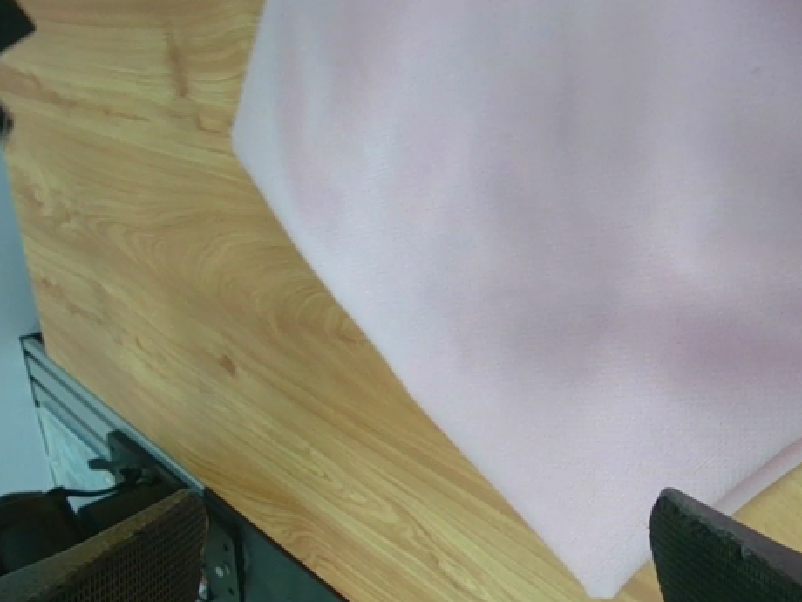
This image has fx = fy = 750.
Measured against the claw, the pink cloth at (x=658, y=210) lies right.
